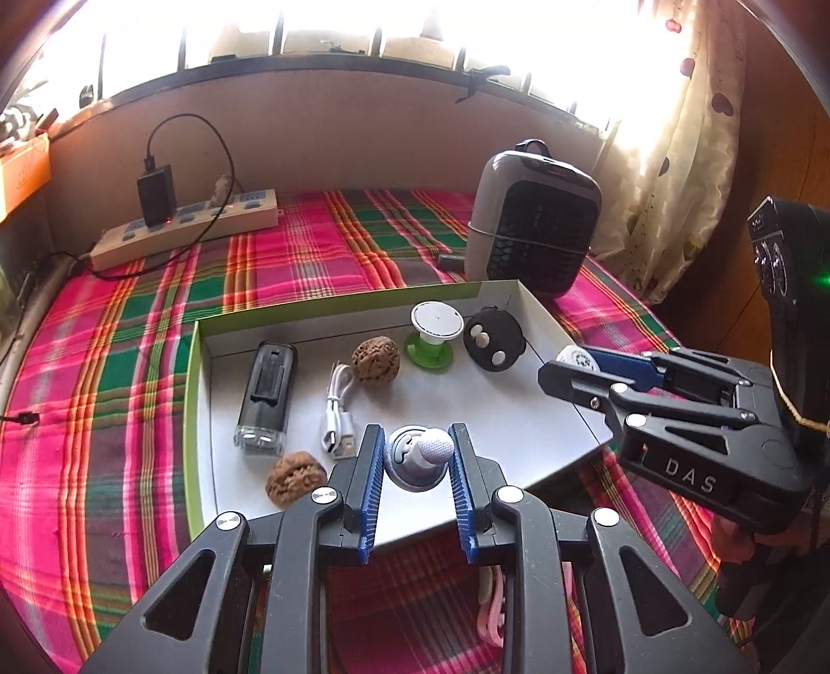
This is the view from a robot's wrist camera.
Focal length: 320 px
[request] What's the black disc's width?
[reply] 4.1 centimetres.
